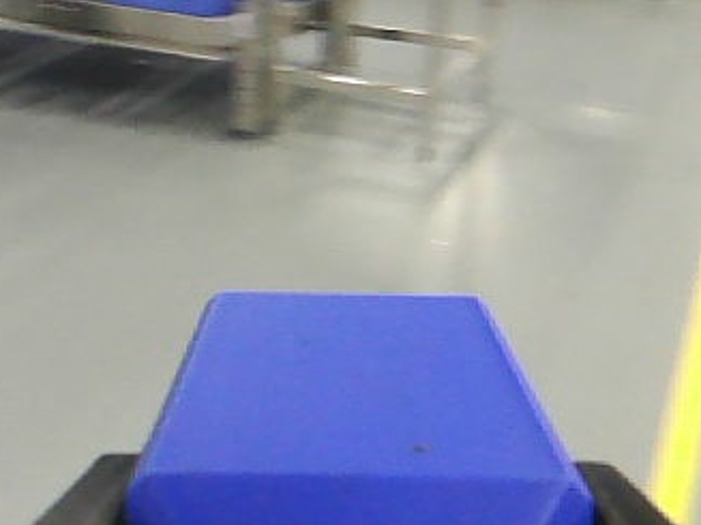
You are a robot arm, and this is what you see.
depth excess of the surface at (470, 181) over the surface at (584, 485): 267 cm.
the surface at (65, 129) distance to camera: 300 cm.
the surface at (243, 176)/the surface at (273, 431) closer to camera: The surface at (273, 431).
